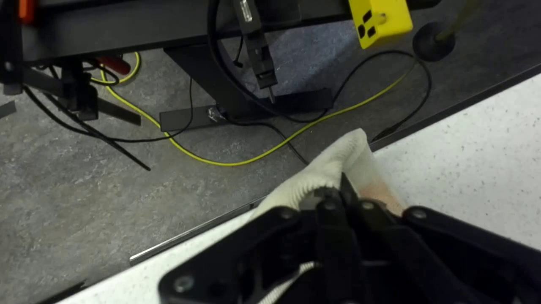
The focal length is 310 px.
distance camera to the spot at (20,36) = 33 cm
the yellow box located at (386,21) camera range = 25 cm
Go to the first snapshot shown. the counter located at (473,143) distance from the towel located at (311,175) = 16 cm
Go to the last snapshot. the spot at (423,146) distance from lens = 24 cm
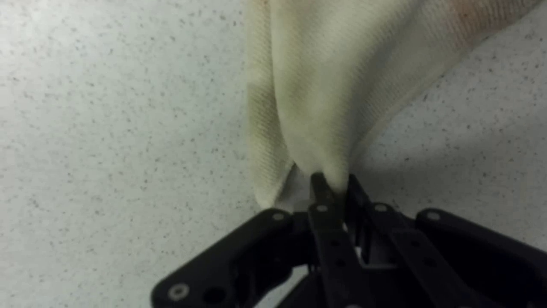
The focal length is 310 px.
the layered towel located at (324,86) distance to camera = 15 cm
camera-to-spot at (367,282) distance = 8 cm
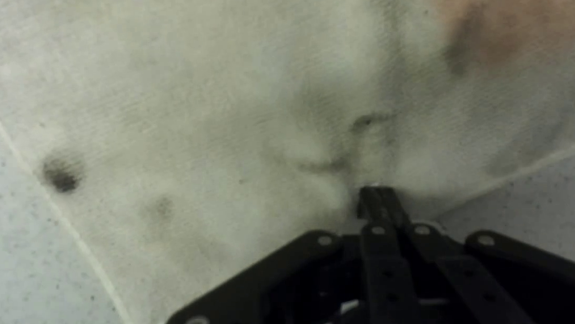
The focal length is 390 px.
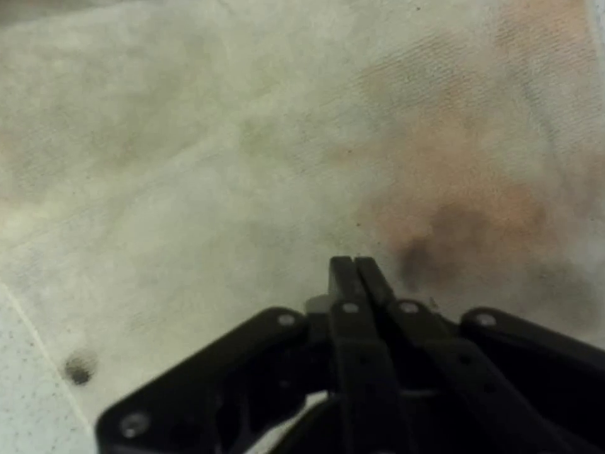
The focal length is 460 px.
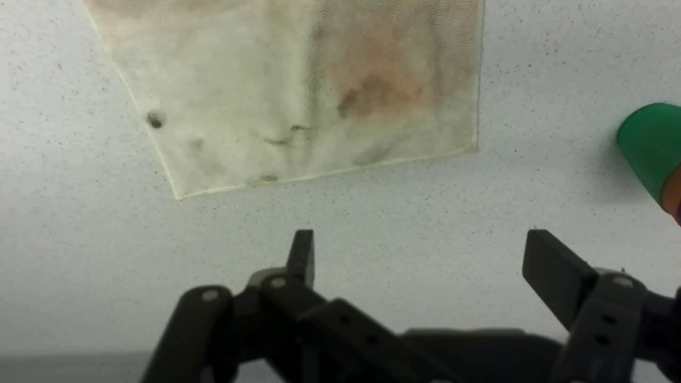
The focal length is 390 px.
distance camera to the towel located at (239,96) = 33 cm
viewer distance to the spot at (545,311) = 52 cm
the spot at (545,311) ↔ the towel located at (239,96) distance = 47 cm
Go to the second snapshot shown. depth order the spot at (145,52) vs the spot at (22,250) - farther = the spot at (22,250)
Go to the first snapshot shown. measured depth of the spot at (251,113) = 113 cm
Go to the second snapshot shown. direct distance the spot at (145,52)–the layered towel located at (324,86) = 9 cm
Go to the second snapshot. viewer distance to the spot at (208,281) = 9 cm
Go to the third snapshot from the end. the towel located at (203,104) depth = 15 cm
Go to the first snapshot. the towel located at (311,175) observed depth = 16 cm
